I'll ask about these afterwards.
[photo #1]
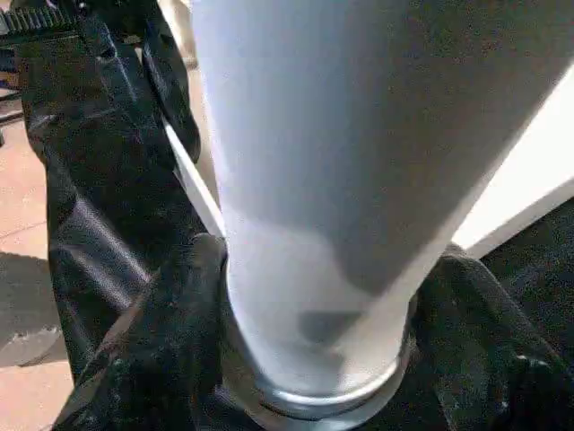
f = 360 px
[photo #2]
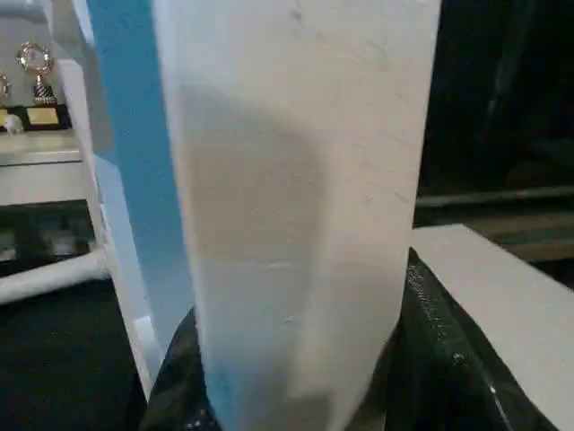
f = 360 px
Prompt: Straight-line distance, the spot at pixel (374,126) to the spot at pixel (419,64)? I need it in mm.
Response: 13 millimetres

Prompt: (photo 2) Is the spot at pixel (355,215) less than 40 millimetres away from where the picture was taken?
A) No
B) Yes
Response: A

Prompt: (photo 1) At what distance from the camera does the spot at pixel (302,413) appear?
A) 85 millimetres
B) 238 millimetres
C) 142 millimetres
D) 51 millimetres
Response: A

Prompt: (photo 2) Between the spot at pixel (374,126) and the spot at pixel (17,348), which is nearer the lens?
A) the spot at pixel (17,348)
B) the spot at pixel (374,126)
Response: B

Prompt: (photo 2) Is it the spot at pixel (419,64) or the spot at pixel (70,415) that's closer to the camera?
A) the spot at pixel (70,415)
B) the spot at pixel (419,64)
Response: B

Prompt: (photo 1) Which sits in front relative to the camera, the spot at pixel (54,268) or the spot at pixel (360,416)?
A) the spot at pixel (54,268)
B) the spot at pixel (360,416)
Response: B

